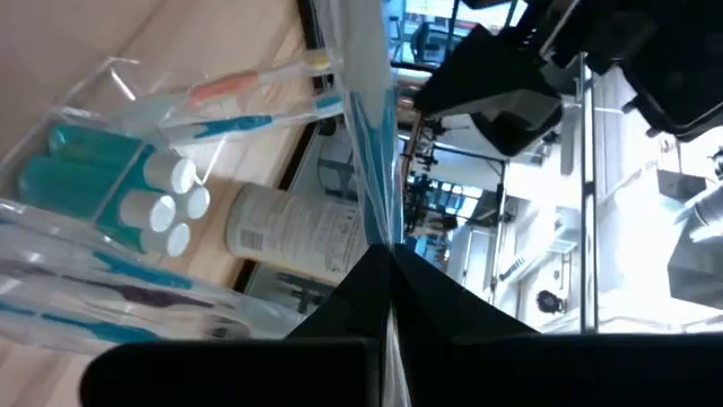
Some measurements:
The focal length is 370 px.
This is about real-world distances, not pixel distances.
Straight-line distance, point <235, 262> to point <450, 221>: 4.1 meters.
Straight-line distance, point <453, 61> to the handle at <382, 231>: 0.1 meters.
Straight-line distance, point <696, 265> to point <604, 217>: 0.9 meters.
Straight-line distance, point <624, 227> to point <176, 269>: 3.8 meters.
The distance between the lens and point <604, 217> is 3.5 meters.
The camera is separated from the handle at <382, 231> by 0.1 meters.
